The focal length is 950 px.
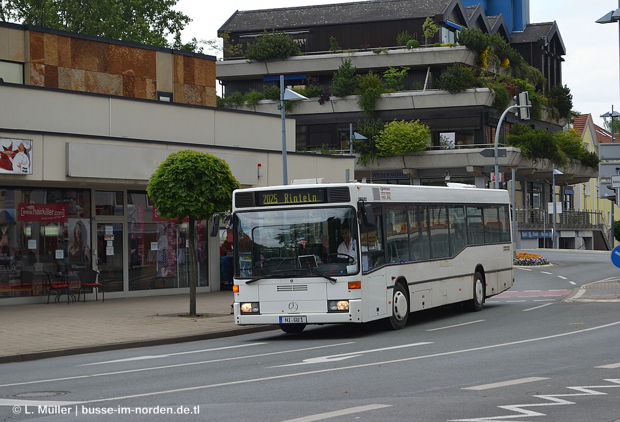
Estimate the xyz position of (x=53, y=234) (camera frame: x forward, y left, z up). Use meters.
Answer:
(25.97, 7.00, -0.63)

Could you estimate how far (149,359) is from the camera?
1449 cm

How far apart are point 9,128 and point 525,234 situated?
1831 inches

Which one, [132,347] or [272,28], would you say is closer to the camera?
[132,347]

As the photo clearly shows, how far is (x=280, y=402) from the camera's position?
935cm

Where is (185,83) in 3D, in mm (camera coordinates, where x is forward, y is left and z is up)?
(32375, 4219, 4324)

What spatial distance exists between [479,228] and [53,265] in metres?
11.6

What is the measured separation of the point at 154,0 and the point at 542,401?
57581 millimetres

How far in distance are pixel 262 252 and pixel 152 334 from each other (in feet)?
9.29

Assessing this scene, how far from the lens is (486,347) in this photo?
14312 millimetres

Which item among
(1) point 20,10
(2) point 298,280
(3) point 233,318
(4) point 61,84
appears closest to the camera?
(2) point 298,280

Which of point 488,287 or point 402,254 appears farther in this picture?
point 488,287

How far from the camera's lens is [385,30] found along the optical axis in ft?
212

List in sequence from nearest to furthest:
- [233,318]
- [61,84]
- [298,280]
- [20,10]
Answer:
[298,280] → [233,318] → [61,84] → [20,10]

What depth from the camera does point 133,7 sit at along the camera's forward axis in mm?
62156

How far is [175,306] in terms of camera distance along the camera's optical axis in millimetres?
24562

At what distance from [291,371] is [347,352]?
253 cm

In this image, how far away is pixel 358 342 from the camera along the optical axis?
16.0 metres

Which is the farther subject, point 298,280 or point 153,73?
point 153,73

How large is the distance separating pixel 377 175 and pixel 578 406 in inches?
2208

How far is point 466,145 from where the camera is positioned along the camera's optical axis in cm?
6206

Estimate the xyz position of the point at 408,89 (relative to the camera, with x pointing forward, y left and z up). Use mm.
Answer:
(63406, -6573, 8097)

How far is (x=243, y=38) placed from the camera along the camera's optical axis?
226 ft
